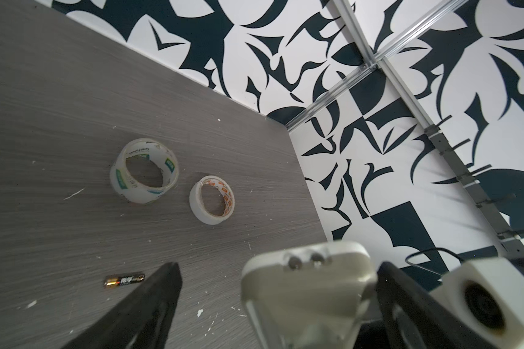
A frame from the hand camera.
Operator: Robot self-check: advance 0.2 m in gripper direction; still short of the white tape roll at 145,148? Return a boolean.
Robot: True
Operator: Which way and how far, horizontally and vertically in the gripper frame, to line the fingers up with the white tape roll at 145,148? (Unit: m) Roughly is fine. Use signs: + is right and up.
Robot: [-0.22, -0.05]
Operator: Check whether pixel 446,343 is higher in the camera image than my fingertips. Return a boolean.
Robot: False
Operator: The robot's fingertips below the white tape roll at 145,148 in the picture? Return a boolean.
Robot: True
